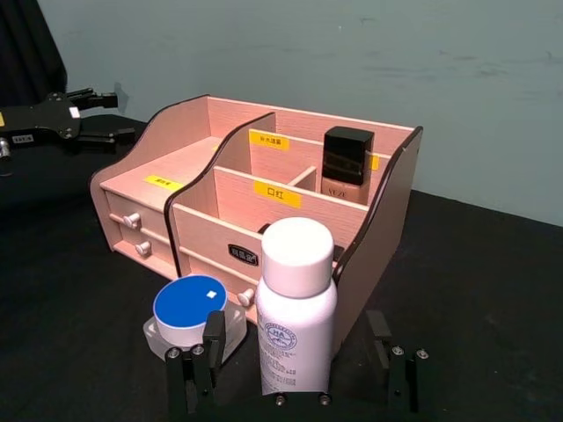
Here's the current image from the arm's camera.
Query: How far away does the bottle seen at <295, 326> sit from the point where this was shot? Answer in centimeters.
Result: The depth is 17.0 cm.
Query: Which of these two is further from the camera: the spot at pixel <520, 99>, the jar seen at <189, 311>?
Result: Probably the spot at pixel <520, 99>.
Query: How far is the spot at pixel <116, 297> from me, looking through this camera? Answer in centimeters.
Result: Approximately 33.1 cm.
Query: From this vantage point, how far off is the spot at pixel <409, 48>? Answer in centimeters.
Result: About 44.4 cm.
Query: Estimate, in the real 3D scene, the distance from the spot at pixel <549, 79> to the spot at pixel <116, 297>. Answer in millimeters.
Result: About 512 mm.
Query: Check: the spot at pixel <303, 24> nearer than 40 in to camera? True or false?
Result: True.
